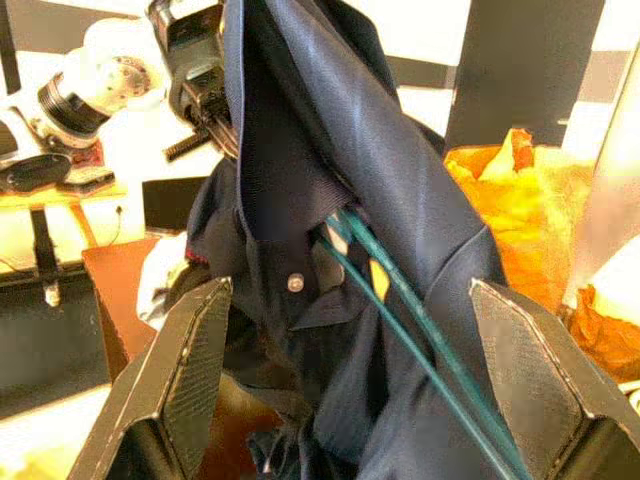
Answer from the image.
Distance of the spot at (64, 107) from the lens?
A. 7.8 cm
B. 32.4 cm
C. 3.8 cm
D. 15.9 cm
B.

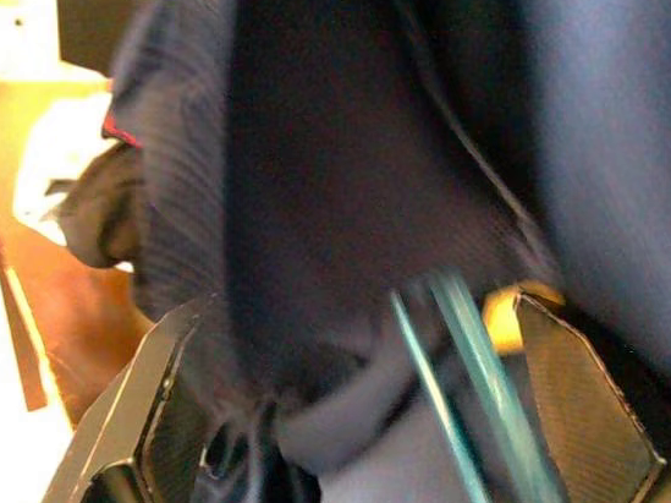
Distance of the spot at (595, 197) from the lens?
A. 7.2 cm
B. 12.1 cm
A.

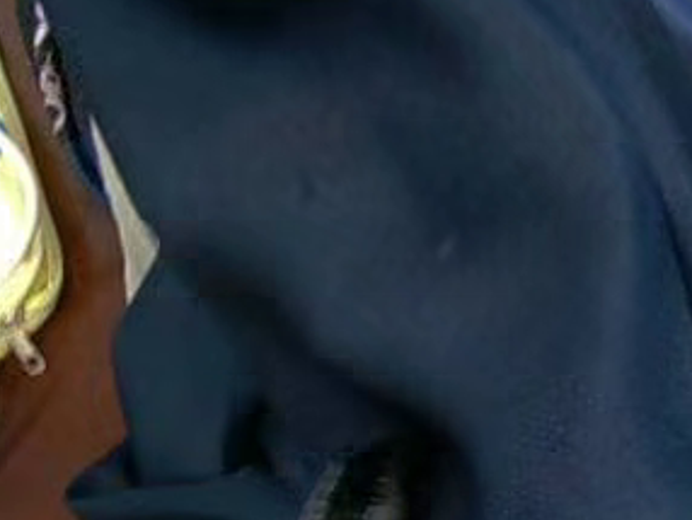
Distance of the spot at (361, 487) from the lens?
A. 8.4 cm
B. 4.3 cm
A.

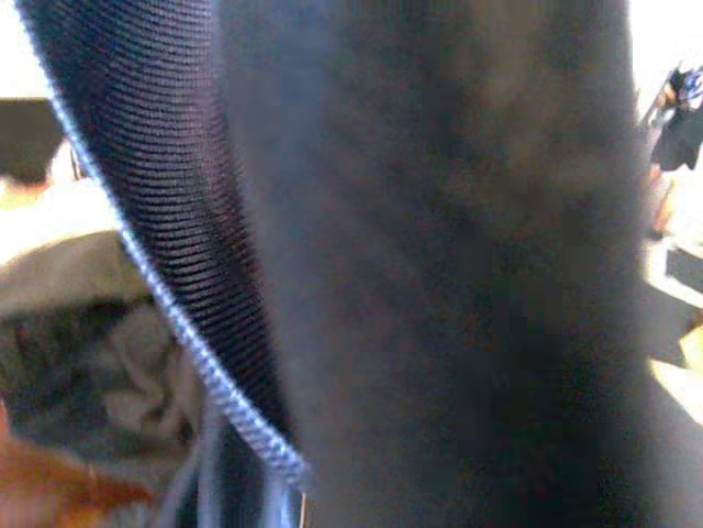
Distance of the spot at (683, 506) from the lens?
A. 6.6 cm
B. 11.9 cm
A.

